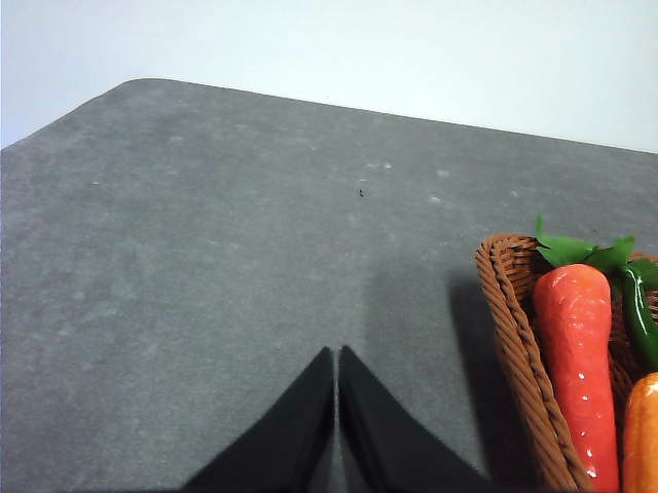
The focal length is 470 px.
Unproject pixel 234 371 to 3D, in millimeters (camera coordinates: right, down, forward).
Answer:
(-62, 72, 270)

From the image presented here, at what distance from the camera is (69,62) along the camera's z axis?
69.4 centimetres

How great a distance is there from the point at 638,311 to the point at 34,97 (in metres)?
0.832

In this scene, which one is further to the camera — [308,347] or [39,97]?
[39,97]

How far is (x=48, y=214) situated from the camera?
0.370m

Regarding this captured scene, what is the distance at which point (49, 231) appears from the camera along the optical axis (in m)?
0.352

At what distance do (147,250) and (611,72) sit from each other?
0.671m

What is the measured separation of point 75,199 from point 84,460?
0.818 feet

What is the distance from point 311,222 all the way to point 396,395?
7.63 inches

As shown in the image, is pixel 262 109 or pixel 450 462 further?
pixel 262 109

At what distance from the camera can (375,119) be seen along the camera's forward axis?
2.302 feet

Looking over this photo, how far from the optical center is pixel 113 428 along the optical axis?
9.07 inches

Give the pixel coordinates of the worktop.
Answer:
[205, 258]

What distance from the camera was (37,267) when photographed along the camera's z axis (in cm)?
31.8

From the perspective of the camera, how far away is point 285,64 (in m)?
0.685

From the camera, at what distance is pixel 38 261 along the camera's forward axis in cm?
32.3

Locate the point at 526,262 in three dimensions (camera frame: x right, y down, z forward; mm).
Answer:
(121, 11, 307)

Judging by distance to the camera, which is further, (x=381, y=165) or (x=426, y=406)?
(x=381, y=165)
